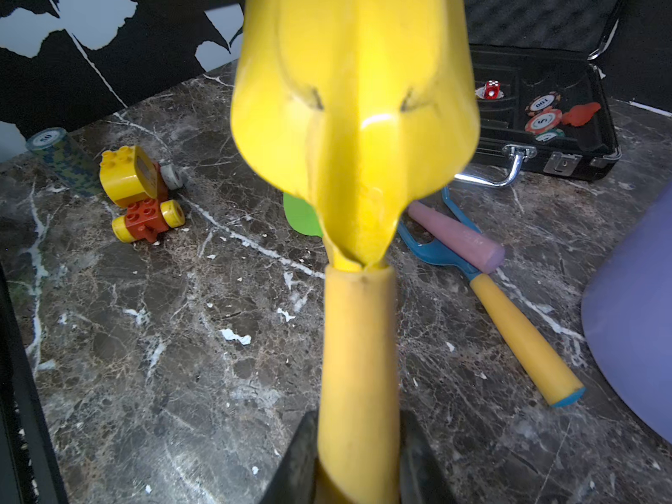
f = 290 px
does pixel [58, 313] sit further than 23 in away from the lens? No
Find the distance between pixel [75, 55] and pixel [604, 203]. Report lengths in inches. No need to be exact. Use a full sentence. The estimated distance from pixel [604, 203] to pixel [75, 55] is 30 in.
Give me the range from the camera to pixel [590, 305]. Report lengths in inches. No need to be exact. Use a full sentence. From the lens, pixel [590, 305] is about 8 in away.
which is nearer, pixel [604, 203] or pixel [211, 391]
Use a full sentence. From the camera's viewpoint, the closer of pixel [604, 203] and pixel [211, 391] is pixel [211, 391].
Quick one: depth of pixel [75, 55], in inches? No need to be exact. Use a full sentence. The distance between the lens and pixel [75, 55] is 19 in.
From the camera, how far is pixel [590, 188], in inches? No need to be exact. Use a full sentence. From the look of it, pixel [590, 188] is 12 in from the camera.
